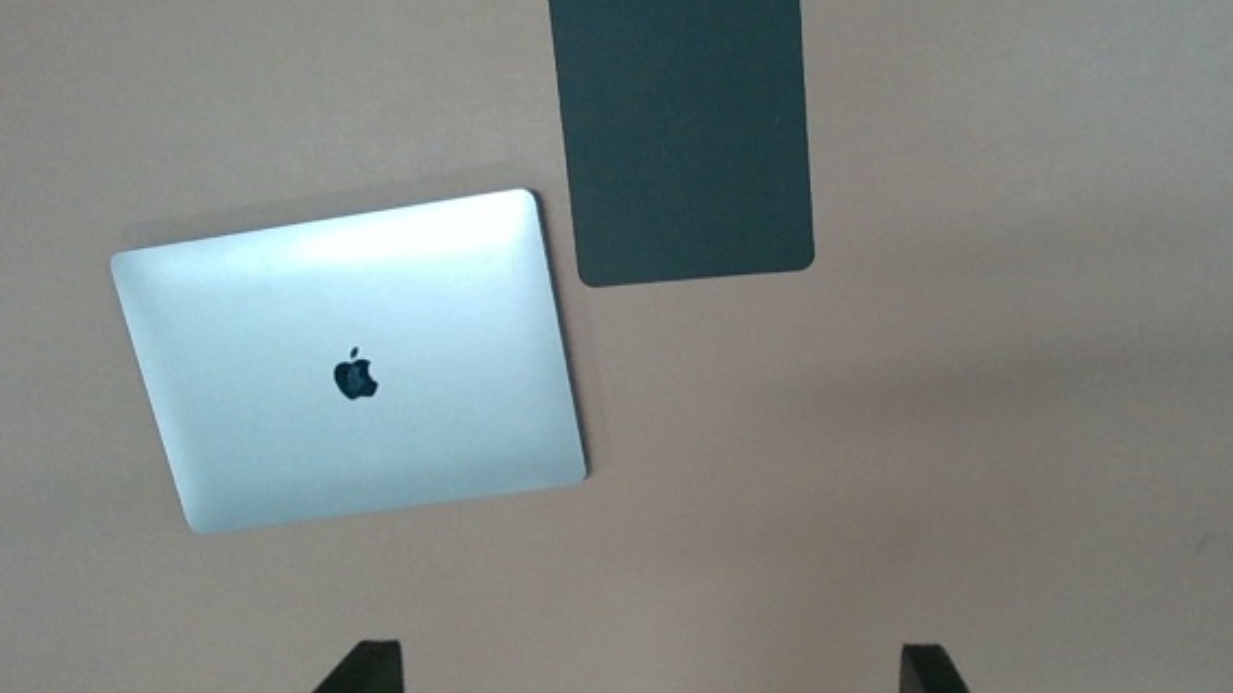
### width of the silver laptop at (x=360, y=360) (cm)?
21.1cm

### What depth does the camera see the silver laptop at (x=360, y=360) at (cm)?
59.8cm

### What is the longest measurement of the silver laptop at (x=360, y=360) (cm)?
30.5cm

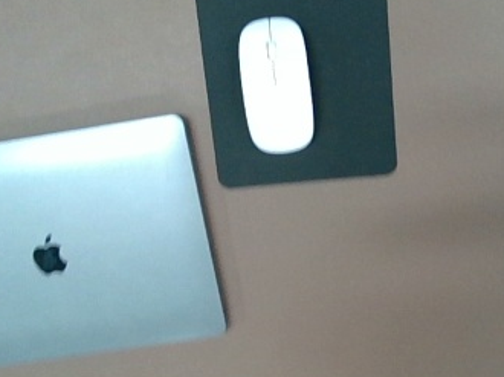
### width of the white mouse at (x=275, y=84) (cm)?
5.7cm

### What depth does the camera see the silver laptop at (x=55, y=244) at (cm)?
55.1cm

### What is the longest measurement of the white mouse at (x=275, y=84) (cm)?
11.6cm

